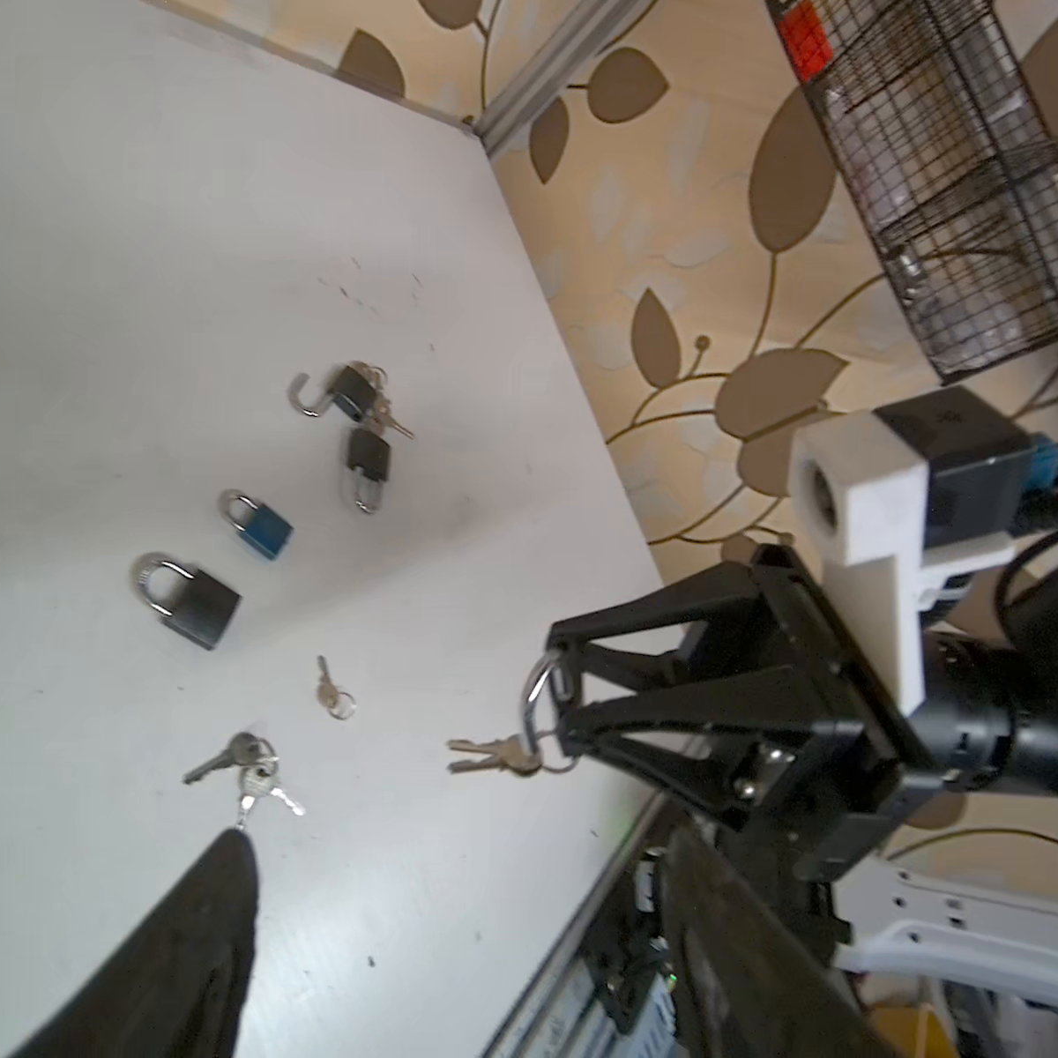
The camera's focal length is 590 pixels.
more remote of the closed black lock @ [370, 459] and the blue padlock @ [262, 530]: The closed black lock
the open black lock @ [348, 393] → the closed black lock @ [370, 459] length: 4.9 centimeters
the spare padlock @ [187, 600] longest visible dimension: 5.6 centimeters
